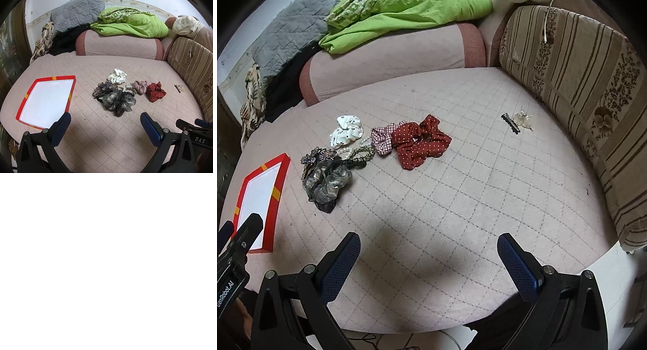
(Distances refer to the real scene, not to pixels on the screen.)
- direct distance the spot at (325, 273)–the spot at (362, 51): 26.6 inches
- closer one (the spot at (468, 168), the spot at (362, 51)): the spot at (468, 168)
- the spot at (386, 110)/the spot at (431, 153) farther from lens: the spot at (386, 110)
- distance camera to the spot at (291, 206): 10.3 inches
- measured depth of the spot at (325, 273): 2.4 inches
